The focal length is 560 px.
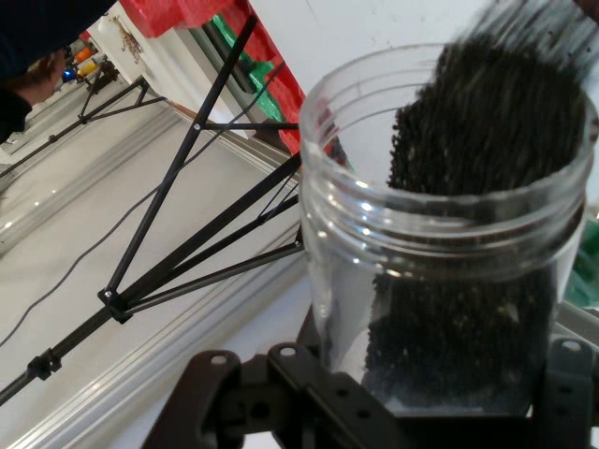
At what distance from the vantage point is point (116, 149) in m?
2.548

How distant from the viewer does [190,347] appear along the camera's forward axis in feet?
3.643

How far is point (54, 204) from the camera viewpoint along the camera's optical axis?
8.056 feet

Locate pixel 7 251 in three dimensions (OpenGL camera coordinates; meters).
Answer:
(-1.204, -0.112, -2.360)

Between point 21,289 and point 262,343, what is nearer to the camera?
point 262,343

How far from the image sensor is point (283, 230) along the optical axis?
1.176 meters

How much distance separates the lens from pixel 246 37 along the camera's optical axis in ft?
2.799

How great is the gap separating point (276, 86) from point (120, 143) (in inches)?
67.94

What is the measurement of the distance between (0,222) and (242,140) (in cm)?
139.2

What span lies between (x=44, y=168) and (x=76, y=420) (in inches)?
79.84

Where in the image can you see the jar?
[449,235]

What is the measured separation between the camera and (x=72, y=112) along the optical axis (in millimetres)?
3026

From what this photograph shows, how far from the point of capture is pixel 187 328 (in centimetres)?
110.7

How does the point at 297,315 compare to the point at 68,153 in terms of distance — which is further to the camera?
the point at 68,153

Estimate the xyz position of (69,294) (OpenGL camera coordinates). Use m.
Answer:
(-0.704, -0.215, -1.747)

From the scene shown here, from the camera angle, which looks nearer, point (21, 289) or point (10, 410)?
point (10, 410)

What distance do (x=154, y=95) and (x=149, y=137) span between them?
29.9cm

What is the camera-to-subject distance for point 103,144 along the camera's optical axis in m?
2.656
